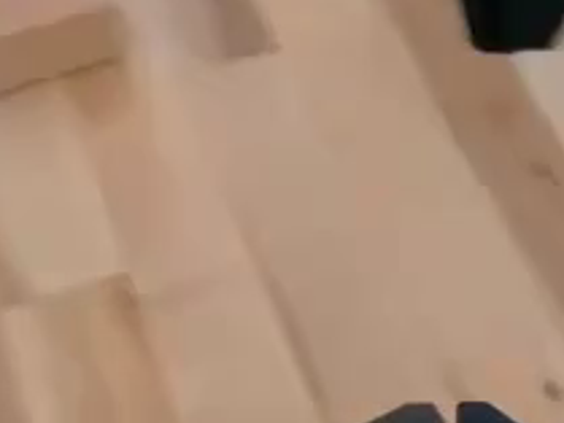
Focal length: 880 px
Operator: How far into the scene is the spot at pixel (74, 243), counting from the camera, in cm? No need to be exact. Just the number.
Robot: 32
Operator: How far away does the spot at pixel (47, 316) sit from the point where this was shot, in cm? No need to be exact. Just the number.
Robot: 31
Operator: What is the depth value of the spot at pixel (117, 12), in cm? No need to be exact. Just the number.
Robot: 36
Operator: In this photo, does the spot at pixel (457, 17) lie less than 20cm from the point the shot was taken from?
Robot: No
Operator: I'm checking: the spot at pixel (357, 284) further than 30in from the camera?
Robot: No
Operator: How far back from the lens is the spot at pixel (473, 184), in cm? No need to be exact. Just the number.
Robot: 34
